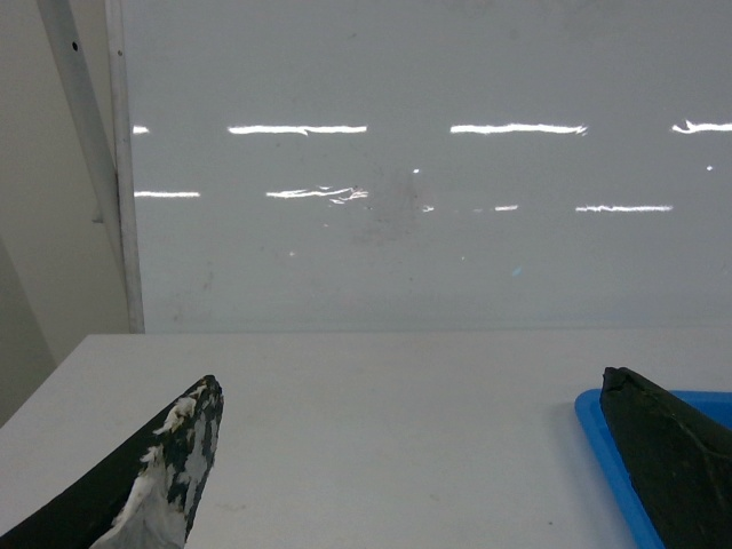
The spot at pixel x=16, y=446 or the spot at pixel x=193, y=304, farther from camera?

spot at pixel x=193, y=304

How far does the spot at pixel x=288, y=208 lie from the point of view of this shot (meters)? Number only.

0.594

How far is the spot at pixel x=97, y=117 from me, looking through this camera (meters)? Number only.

0.549

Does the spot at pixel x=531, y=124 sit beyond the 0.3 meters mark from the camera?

yes

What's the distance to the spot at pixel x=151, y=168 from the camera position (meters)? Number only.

0.580

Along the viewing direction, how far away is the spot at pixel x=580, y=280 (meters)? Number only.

0.617

